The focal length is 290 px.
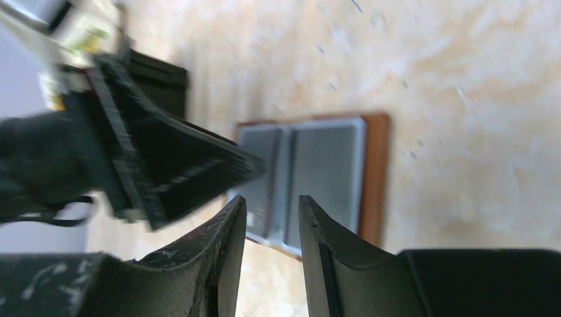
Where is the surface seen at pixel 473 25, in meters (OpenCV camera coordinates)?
(0.099, -0.070, 0.145)

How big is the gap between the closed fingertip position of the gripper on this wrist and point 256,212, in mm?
86

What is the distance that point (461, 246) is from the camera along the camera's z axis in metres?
0.14

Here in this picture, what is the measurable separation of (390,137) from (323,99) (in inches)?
2.38

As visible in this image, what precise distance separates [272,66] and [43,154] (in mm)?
178

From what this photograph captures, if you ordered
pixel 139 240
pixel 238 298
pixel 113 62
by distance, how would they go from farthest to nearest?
pixel 139 240, pixel 238 298, pixel 113 62

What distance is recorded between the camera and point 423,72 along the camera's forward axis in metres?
0.16

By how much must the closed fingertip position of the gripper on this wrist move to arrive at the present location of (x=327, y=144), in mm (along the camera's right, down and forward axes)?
(35, -31, 42)

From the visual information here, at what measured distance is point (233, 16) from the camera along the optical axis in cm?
31.2

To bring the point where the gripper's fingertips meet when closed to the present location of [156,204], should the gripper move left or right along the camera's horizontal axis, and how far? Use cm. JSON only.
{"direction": "left", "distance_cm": 6.6}

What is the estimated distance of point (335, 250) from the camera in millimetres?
77

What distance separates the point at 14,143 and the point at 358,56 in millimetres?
209

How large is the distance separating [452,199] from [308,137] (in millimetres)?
96

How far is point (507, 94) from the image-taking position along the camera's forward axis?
13.2 centimetres

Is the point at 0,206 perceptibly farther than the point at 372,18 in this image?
No

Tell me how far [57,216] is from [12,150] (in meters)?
0.06

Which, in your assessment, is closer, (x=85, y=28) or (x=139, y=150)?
(x=139, y=150)

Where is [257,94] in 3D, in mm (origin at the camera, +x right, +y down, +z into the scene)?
(-22, -61, 267)

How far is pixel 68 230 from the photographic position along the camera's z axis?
686mm

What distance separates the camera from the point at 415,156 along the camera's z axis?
15.9 centimetres

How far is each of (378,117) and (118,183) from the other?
157 millimetres

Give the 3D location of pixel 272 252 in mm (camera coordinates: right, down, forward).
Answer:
(-6, 74, 229)

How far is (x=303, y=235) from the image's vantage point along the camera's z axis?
12.2 cm

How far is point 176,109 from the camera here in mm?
358

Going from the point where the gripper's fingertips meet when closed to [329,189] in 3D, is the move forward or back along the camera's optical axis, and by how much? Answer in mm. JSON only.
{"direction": "forward", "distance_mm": 38}

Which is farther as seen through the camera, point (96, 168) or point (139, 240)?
point (139, 240)

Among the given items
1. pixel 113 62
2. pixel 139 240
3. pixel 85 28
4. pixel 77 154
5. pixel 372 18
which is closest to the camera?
pixel 113 62
